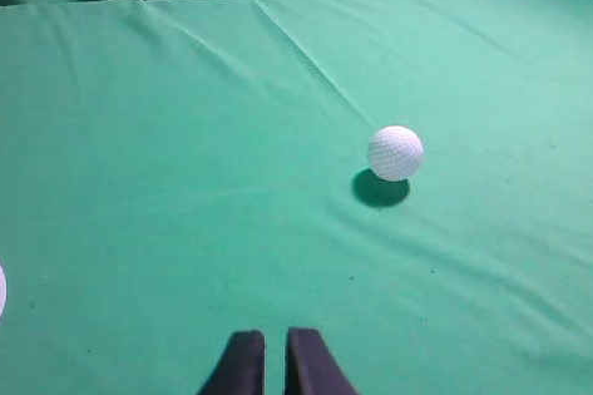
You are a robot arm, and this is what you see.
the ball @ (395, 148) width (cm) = 3.7
